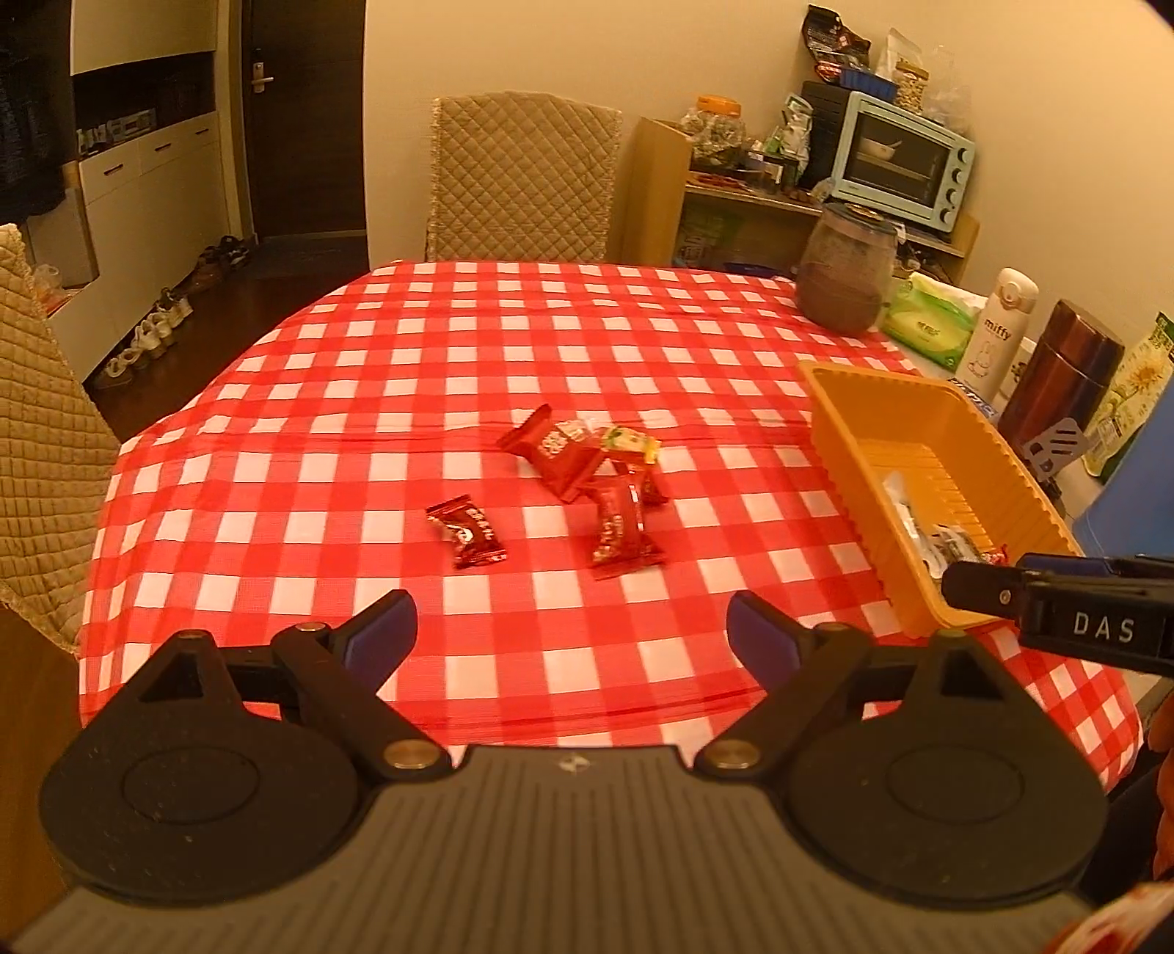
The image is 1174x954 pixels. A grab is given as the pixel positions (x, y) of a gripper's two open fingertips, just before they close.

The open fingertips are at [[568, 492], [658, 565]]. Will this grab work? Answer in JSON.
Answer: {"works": true}

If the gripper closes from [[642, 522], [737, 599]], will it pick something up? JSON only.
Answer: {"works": false, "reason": "finger_hits_object"}

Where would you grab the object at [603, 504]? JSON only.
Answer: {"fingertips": [[577, 533], [652, 522]]}

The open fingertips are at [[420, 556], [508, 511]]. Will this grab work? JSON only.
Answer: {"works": true}

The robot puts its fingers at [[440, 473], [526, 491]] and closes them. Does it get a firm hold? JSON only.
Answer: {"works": false, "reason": "misses"}

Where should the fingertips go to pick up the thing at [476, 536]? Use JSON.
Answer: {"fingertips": [[429, 547], [497, 517]]}

